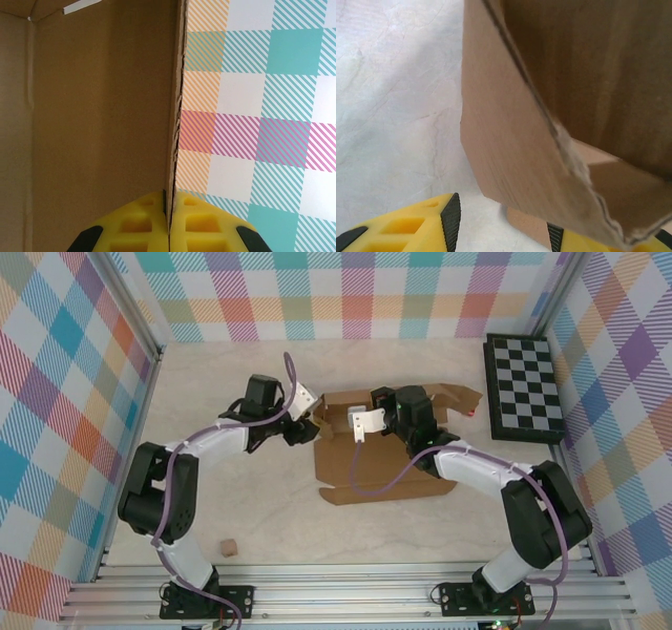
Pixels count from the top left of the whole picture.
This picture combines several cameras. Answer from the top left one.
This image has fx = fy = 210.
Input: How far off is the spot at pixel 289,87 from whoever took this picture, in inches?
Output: 15.6
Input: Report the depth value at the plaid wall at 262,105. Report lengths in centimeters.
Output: 40.9
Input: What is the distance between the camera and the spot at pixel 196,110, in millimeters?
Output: 450
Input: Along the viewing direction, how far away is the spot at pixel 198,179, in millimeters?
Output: 447
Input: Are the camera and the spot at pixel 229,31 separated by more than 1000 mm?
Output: no
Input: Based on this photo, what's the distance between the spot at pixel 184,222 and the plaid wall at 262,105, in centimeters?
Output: 39.7
